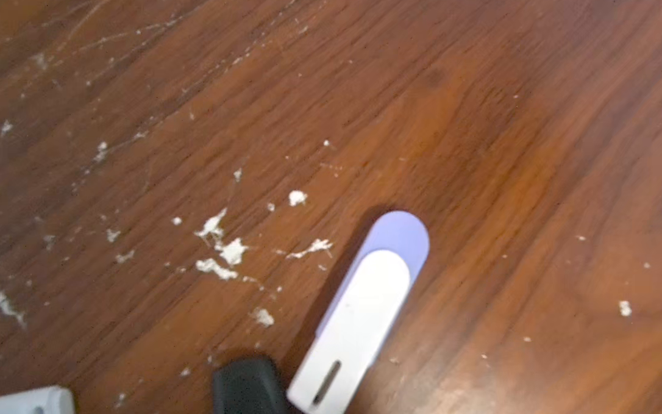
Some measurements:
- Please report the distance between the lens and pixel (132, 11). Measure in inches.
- 5.2 in.
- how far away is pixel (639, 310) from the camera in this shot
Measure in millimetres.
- 132 mm.
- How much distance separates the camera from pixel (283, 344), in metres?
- 0.120 m.
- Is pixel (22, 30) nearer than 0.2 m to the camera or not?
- Yep.
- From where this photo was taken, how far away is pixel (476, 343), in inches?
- 4.9 in.
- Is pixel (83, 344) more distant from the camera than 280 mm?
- Nope.
